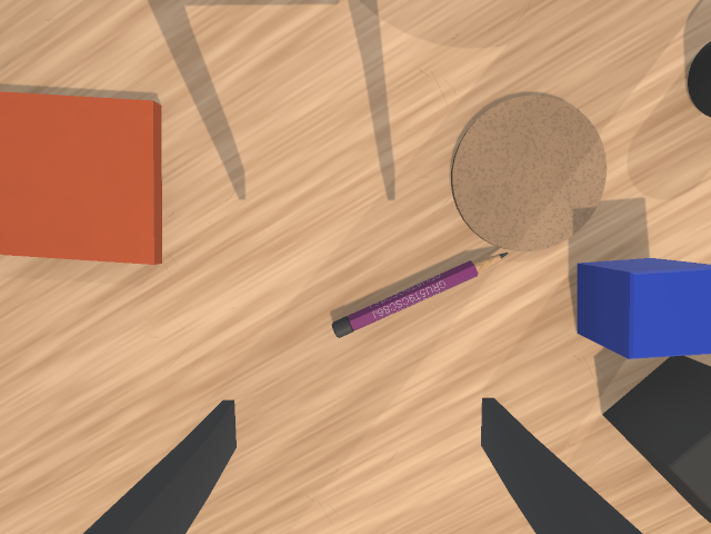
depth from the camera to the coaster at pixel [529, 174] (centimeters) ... 20.2
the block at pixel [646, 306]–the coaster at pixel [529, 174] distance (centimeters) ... 9.1
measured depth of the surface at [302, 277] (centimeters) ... 21.6
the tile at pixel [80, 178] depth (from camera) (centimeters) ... 20.4
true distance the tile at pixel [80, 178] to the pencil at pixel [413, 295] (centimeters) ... 20.9
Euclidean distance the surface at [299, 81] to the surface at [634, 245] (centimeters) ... 22.5
